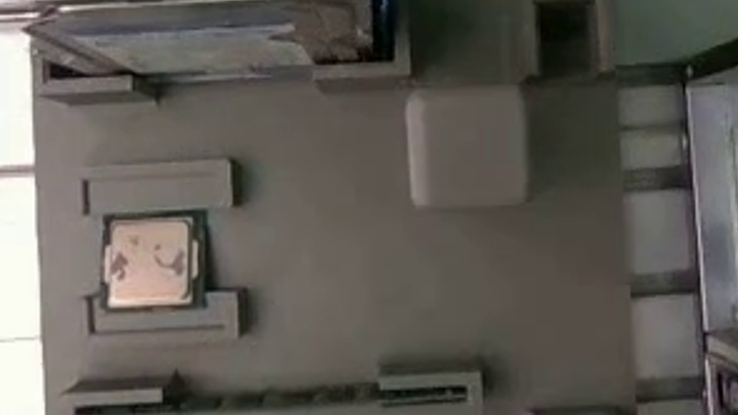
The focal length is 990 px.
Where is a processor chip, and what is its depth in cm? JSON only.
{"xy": [153, 251], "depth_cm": 35.8}
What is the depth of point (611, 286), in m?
0.37
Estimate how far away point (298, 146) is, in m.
0.37
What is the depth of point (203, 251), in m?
0.36
